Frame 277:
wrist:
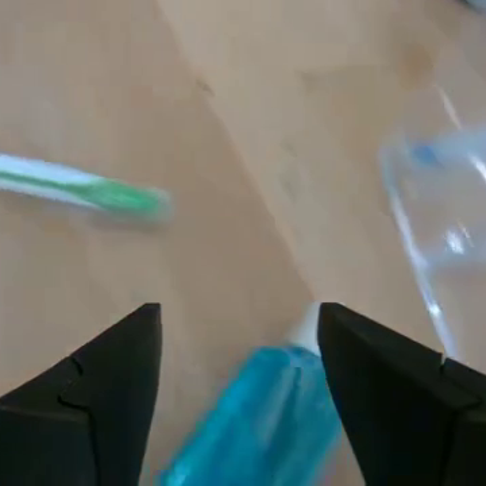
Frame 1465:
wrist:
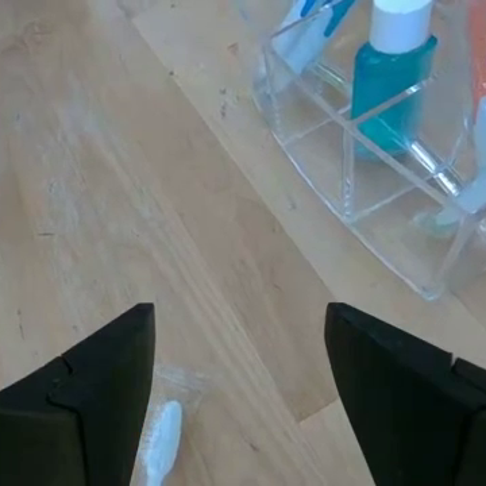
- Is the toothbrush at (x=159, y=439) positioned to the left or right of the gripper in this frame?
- Left
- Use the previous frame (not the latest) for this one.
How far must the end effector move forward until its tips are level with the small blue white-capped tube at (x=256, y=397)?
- 16 mm
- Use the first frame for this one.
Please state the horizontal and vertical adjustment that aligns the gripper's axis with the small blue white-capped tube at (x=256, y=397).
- 8 mm to the right, then 38 mm down
